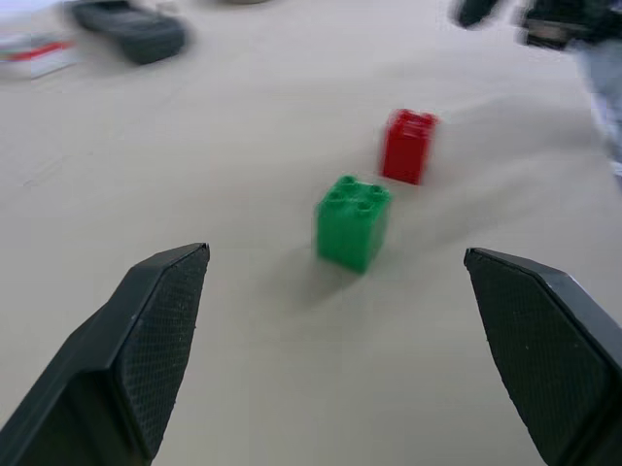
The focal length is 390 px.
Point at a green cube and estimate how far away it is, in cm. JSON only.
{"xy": [353, 211], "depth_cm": 19.9}
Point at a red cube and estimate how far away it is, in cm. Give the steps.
Position in the image: (411, 130)
Opposite edges: (397, 179), (415, 113)
Size in pixels = sqrt((415 - 397)^2 + (179 - 113)^2) = 68 px
True size ≈ 4.7 cm
Depth = focal length * true size / size in pixels = 390 * 4.7 / 68 = 27.0 cm
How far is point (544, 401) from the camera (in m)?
0.069
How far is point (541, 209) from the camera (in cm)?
25.1
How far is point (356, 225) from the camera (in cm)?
19.6
